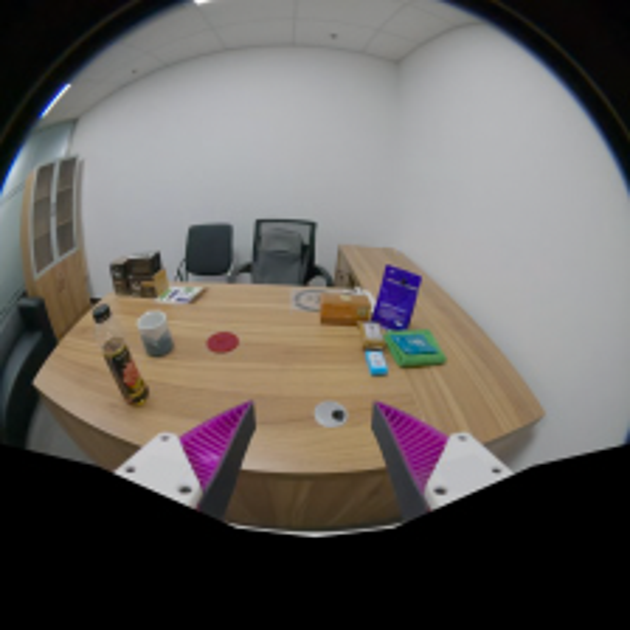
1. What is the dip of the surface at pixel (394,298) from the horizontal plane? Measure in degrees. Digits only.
79
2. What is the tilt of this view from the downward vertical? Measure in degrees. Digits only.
59
